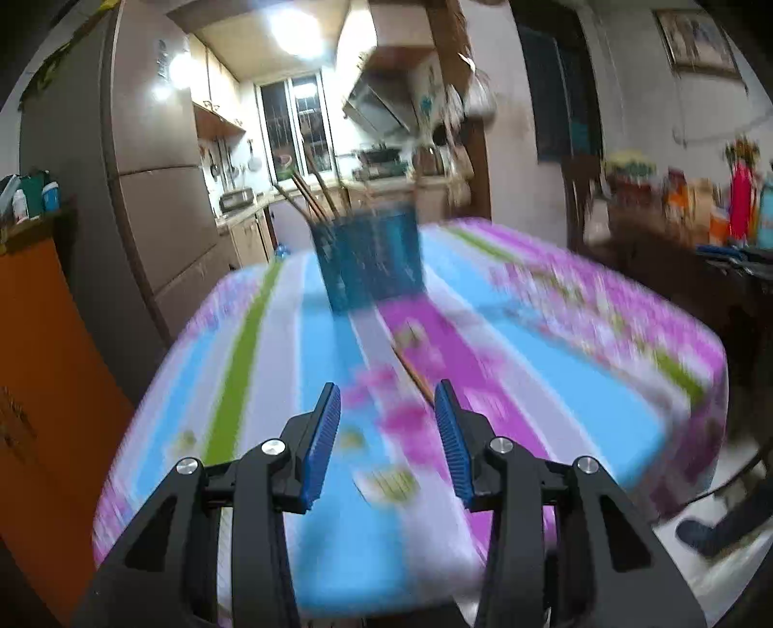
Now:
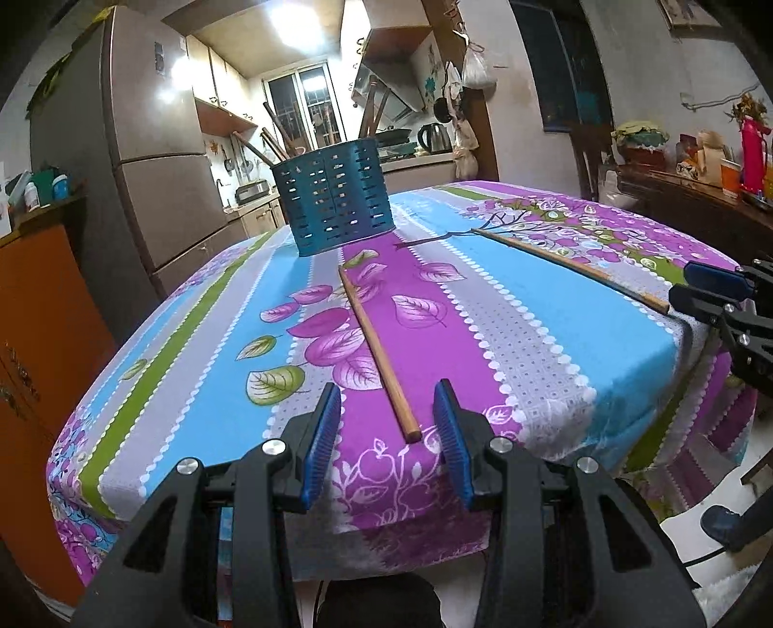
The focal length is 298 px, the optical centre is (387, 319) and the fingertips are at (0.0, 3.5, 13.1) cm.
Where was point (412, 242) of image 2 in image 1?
[451, 315]
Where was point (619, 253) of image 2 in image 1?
[629, 342]
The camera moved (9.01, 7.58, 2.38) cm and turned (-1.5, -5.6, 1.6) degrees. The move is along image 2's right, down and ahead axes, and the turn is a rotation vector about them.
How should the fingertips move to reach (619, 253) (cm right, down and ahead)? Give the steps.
Same point in image 1: (629, 342)
Lens distortion: too large to triangulate
Estimated depth ≈ 20.6 cm
Right of the camera ≈ 21.2 cm
Down from the camera ≈ -6.1 cm
Offset = (right, down, depth) - fingertips = (21.2, -6.1, 20.6) - (0.0, 3.5, 13.1) = (21.2, -9.6, 7.5) cm
Between the fingers? no
